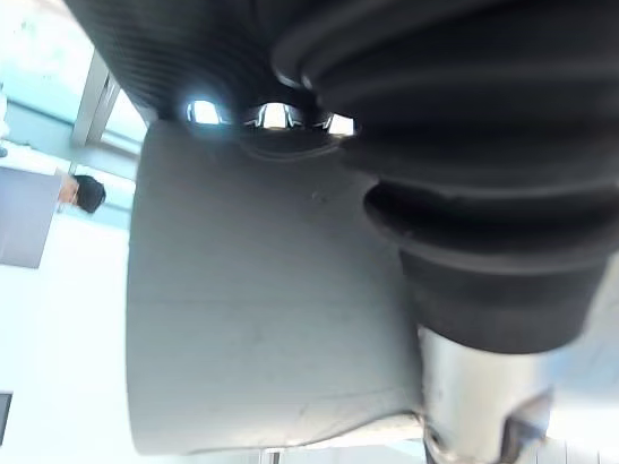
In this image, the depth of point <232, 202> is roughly 8.1 centimeters.
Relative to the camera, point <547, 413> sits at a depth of 7.2 centimeters.
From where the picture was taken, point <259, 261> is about 7.7 centimeters away.
